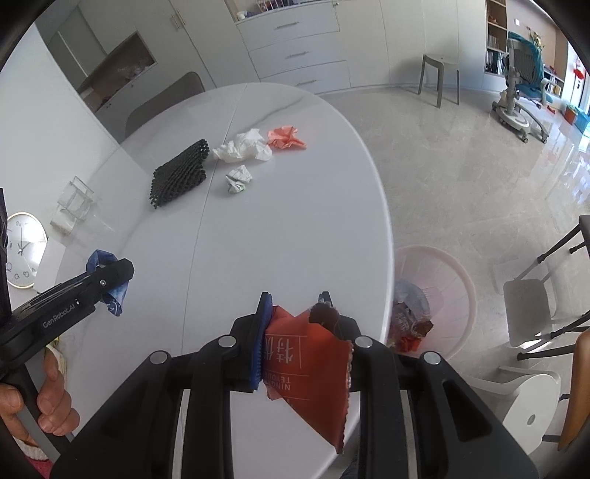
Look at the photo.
The scene depth at the surface at x=318, y=202 is 264 millimetres.
The picture puts the surface at x=408, y=157 at a depth of 1219 millimetres.
The camera is separated from the surface at x=293, y=140 by 315 millimetres.
The straight-line distance between the surface at x=350, y=375 and the surface at x=318, y=202 is 216 millimetres.
From the surface at x=433, y=146 to the surface at x=293, y=140 it is 1381 millimetres.
The distance from the camera to the surface at x=433, y=146 is 1213 millimetres.
Relative to the surface at x=350, y=375, the surface at x=376, y=113 is further back by 1431 millimetres.
From the lens, the surface at x=350, y=432 is about 143 millimetres away.
